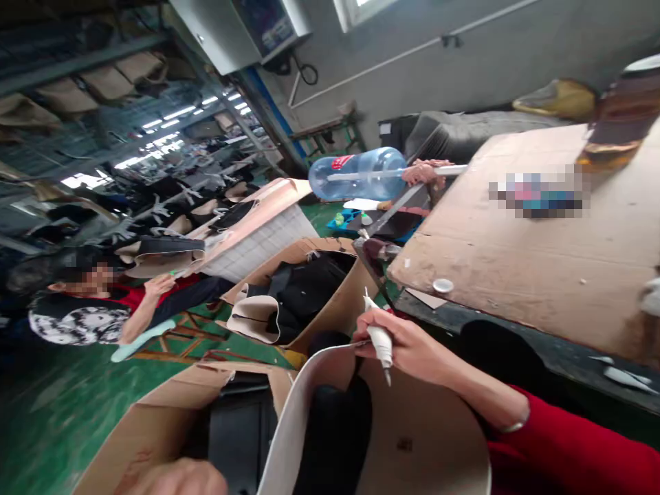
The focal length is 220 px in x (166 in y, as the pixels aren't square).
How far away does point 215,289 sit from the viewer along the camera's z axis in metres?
1.123

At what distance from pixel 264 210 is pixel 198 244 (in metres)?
0.431

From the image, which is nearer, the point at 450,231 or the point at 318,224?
the point at 450,231

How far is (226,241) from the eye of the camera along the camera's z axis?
3.543 ft

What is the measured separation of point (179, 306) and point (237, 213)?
0.748 m

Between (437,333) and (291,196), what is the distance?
115.3 centimetres

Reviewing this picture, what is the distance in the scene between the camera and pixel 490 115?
0.967 meters

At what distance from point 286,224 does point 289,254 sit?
244mm

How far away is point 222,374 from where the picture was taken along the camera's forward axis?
0.658m

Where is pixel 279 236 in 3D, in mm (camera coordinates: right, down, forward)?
(-299, -87, 1265)

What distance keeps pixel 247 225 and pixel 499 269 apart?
1114mm

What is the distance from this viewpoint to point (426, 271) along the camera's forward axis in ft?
1.426

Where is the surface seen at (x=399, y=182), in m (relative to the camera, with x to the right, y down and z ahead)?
(0.266, -0.331, 0.823)

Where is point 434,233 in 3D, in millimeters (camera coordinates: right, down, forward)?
(236, -44, 491)

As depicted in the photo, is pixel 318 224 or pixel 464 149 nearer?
pixel 464 149

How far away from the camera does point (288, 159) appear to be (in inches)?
94.03

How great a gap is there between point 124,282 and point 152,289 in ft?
3.070

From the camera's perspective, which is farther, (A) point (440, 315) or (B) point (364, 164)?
(A) point (440, 315)

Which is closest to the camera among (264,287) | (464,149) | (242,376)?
(242,376)

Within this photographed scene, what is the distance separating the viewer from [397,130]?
1.529 meters

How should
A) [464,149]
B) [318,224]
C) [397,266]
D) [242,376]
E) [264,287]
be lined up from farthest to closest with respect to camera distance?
[318,224] > [264,287] > [464,149] > [242,376] > [397,266]

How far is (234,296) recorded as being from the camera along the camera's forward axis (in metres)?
1.124

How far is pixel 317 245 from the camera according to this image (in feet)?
3.912
